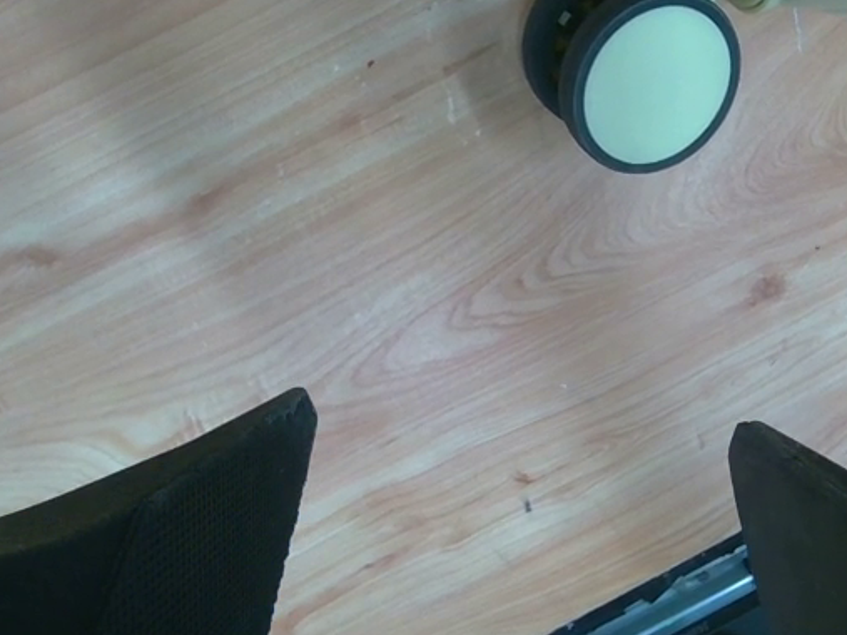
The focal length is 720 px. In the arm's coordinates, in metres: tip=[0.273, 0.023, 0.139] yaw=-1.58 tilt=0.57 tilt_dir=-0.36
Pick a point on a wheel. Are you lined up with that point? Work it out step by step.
Wheel: pixel (647, 77)
Going straight down, the gripper lands at: (451, 266)
Error right in the picture ≈ 0.050 m
Error up in the picture ≈ 0.067 m
Picture right, in the arm's axes = (cos(yaw), sin(yaw)) = (cos(-1.58), sin(-1.58)) = (-0.009, -1.000)
Picture up, in the arm's axes = (-sin(yaw), cos(yaw)) = (1.000, -0.009)
Move = error right × picture right + error up × picture up = 0.050 × (-0.009, -1.000) + 0.067 × (1.000, -0.009) = (0.067, -0.051) m
Goal = tip + move = (0.273, 0.023) + (0.067, -0.051) = (0.340, -0.028) m
Distance to move = √(0.067² + (-0.051)²) = 0.084 m
Lined up (within 0.02 m)? 0.084 ≥ 0.02, so no
